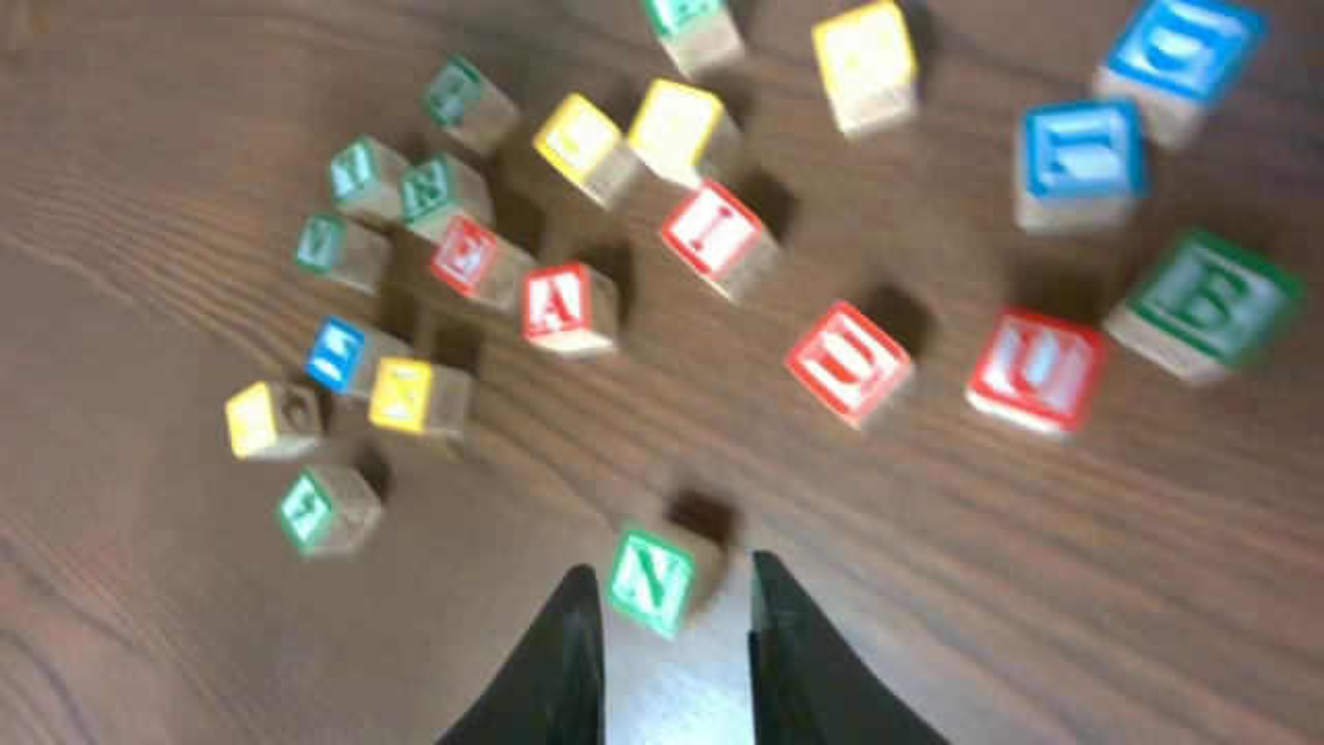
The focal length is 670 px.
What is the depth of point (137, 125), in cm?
47.8
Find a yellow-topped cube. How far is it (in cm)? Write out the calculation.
Position in the image: (582, 145)
Edges: (550, 116), (628, 183)
Span in pixels = sqrt((628 - 550)^2 + (183 - 116)^2) = 103 px
Physical span: about 4.4 cm
Distance = focal length * physical span / span in pixels = 670 * 4.4 / 103 = 28.6 cm
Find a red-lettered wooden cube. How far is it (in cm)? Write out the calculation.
Position in the image: (853, 365)
Edges: (813, 329), (891, 401)
Span in pixels = sqrt((891 - 813)^2 + (401 - 329)^2) = 106 px
Physical span: about 3.5 cm
Distance = focal length * physical span / span in pixels = 670 * 3.5 / 106 = 22.1 cm
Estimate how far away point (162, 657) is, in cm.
38.1
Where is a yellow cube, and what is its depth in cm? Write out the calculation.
Position in the image: (683, 133)
Edges: (636, 116), (732, 154)
Span in pixels = sqrt((732 - 636)^2 + (154 - 116)^2) = 103 px
Physical span: about 4.3 cm
Distance = focal length * physical span / span in pixels = 670 * 4.3 / 103 = 28.0 cm
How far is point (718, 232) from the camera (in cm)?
25.2
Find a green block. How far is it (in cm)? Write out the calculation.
Position in the image: (1215, 296)
Edges: (1189, 344), (1242, 250)
Span in pixels = sqrt((1242 - 1189)^2 + (344 - 250)^2) = 108 px
Physical span: about 3.0 cm
Distance = focal length * physical span / span in pixels = 670 * 3.0 / 108 = 18.6 cm
